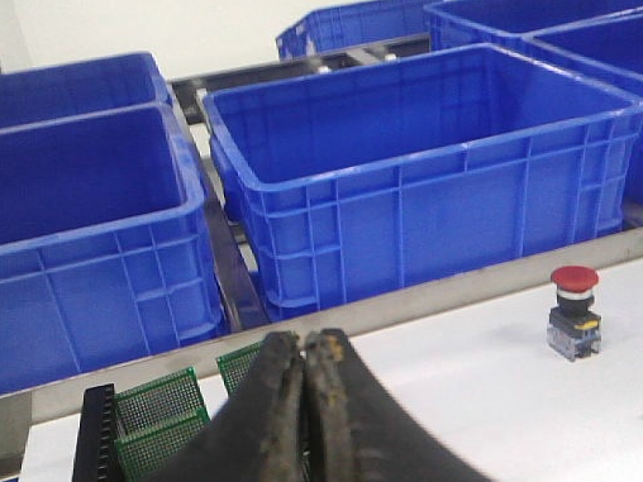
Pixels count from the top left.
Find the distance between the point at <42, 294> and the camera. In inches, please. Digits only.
21.0
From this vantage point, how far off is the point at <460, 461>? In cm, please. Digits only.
7.3
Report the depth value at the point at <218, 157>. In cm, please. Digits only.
69.1
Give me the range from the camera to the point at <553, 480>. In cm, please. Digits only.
44.4
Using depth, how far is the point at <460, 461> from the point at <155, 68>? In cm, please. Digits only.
101.7
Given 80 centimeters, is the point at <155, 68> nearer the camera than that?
no
